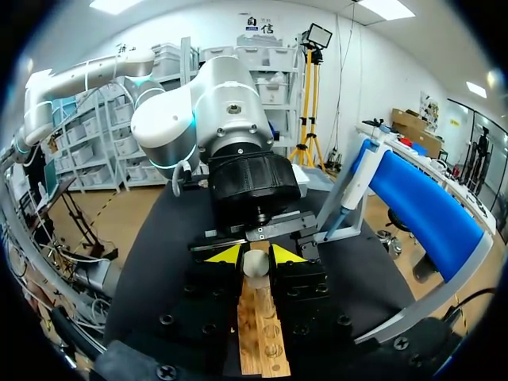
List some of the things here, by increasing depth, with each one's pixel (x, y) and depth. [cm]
white plastic bin: [302, 180]; 52.4 cm
white plastic bin: [205, 55]; 122.6 cm
white plastic bin: [167, 63]; 124.5 cm
white plastic bin: [252, 56]; 132.0 cm
white plastic bin: [284, 58]; 132.3 cm
white plastic bin: [127, 145]; 158.4 cm
yellow tripod: [303, 150]; 168.7 cm
white plastic bin: [152, 173]; 182.9 cm
white plastic bin: [136, 172]; 185.5 cm

